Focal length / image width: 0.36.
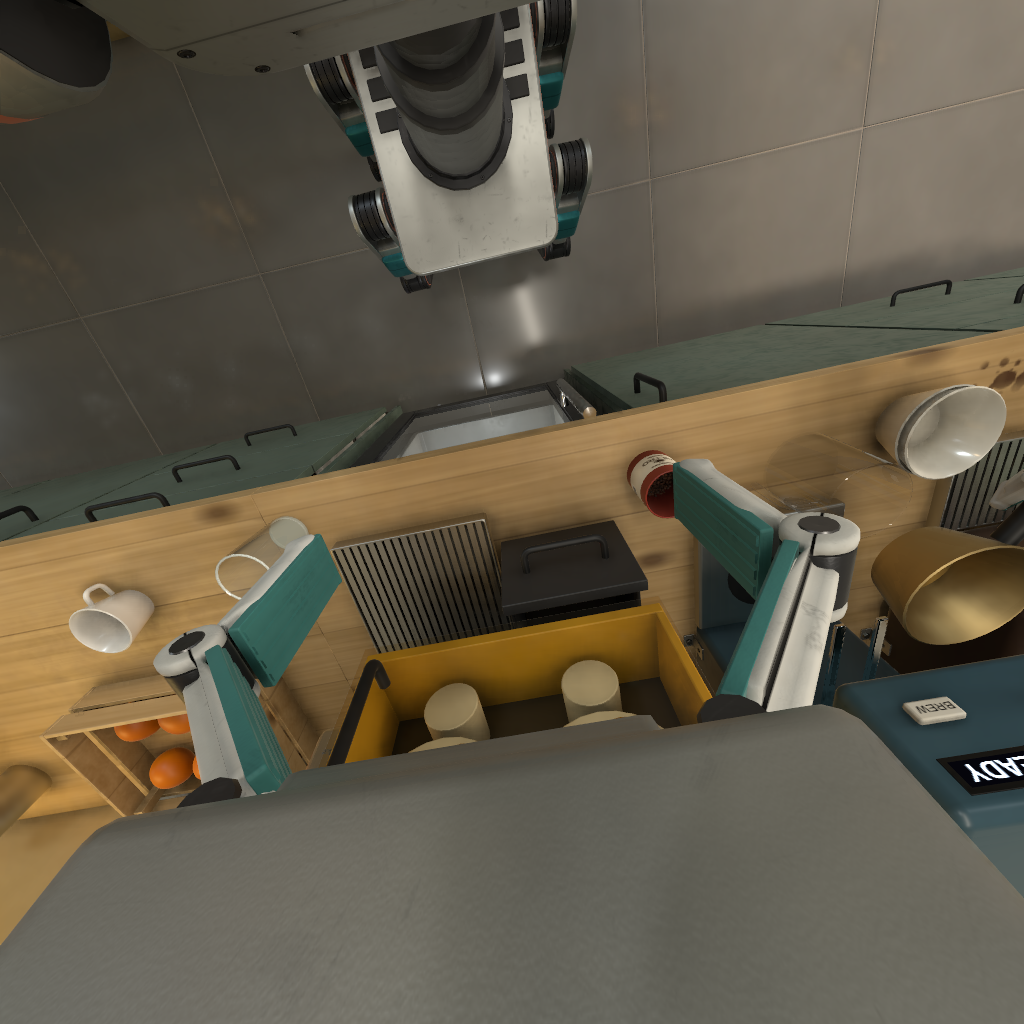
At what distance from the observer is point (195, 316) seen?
4.328 ft

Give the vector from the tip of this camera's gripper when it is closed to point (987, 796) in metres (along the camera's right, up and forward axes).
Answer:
(0.331, -0.190, 0.111)

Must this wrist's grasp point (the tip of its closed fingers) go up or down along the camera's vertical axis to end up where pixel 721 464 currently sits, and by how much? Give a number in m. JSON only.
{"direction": "up", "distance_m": 0.075}

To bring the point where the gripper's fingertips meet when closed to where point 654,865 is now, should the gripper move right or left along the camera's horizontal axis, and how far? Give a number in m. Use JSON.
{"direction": "right", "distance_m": 0.018}

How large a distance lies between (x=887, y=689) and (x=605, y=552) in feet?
0.951

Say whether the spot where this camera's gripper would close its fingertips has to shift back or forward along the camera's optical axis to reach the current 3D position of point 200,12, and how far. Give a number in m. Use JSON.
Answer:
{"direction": "forward", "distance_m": 0.086}

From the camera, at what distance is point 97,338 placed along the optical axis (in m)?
1.338

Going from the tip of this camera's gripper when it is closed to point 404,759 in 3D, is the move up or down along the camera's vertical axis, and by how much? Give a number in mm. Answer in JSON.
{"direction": "down", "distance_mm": 30}

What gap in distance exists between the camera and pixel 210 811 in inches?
2.00

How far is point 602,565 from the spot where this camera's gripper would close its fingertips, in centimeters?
38.1

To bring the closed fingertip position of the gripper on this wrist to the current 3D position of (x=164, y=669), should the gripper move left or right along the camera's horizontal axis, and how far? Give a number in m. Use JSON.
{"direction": "left", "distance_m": 0.086}

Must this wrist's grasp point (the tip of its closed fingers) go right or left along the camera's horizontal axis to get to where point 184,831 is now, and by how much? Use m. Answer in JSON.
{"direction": "left", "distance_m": 0.033}

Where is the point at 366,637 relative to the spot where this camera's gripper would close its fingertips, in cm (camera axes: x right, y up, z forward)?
(-25.0, -21.5, 55.3)

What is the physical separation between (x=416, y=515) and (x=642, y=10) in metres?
1.437

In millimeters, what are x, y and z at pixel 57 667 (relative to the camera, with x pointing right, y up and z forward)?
(-805, -276, 732)

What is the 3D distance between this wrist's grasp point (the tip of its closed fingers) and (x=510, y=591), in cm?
35.9

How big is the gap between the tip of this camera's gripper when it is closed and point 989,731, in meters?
0.432

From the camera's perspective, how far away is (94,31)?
0.282m

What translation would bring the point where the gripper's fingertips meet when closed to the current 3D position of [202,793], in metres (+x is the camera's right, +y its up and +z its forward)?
(-0.038, -0.035, -0.114)

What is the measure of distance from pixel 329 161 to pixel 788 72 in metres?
1.275
